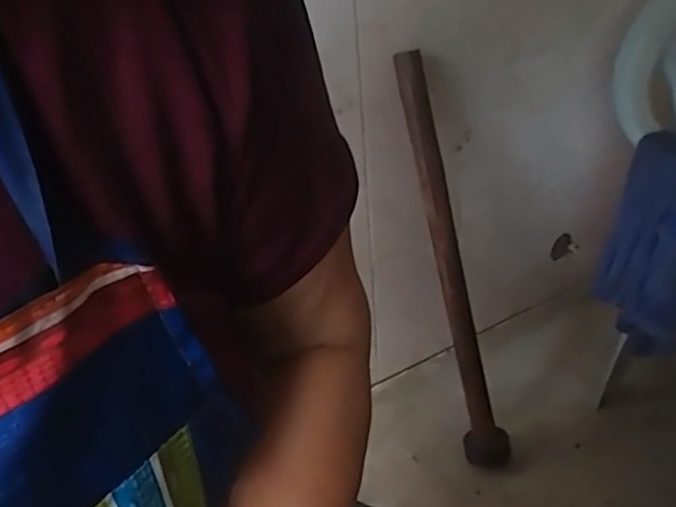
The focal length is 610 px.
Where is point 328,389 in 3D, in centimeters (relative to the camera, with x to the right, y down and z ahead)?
(-0.5, 7.1, 31.6)

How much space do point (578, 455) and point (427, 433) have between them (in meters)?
0.275

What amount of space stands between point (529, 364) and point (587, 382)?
0.123 metres

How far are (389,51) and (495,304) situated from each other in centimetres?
67.8

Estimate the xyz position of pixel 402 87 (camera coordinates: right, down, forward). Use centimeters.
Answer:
(10.1, -26.2, 95.7)

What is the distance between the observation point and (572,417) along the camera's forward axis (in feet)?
3.818

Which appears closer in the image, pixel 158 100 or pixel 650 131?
pixel 158 100

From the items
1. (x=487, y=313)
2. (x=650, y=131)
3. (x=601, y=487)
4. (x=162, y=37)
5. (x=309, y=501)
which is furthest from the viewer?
(x=487, y=313)

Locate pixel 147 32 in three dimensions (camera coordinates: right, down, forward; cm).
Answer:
(-5.3, -6.2, 17.1)

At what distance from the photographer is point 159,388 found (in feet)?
0.666

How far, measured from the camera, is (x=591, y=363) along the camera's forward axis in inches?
50.06

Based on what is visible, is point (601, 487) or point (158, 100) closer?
point (158, 100)

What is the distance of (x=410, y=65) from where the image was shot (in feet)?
3.099

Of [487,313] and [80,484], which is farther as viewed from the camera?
[487,313]

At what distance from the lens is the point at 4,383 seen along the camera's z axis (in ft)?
0.515

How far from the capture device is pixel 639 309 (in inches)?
33.06

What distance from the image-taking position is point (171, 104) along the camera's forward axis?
183mm

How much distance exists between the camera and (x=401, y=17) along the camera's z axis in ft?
3.150

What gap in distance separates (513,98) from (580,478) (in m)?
0.800

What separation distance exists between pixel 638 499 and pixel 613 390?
216 mm

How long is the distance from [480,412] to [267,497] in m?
0.866

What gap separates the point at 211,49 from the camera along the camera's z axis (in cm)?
18.8

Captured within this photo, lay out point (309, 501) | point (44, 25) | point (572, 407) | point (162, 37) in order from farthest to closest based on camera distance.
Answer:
point (572, 407)
point (309, 501)
point (162, 37)
point (44, 25)
